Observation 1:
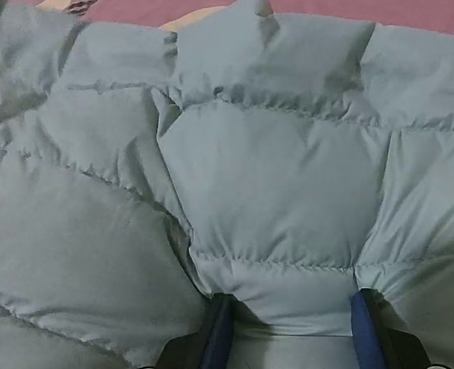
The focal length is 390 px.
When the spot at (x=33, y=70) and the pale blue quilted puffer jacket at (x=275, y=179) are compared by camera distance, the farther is the spot at (x=33, y=70).
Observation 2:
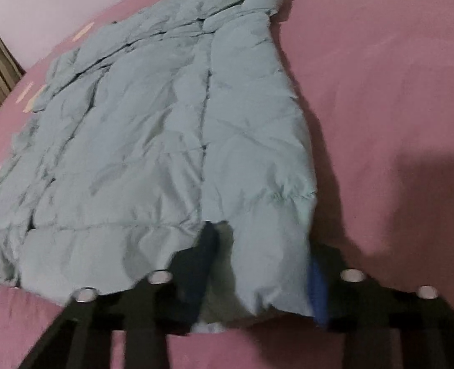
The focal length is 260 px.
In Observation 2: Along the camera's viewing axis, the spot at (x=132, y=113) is 20.9 cm out.
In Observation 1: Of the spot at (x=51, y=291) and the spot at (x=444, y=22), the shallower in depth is the spot at (x=51, y=291).
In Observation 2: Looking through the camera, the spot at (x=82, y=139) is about 22.4 cm away.
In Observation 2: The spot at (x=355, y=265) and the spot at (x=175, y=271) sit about 8.1 cm from each other.
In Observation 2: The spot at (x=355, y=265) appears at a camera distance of 10.5 cm.
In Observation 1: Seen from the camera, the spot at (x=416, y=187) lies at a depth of 12.4 cm.
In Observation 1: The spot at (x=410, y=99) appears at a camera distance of 14.1 cm.
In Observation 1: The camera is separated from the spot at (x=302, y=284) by 12.1 cm.
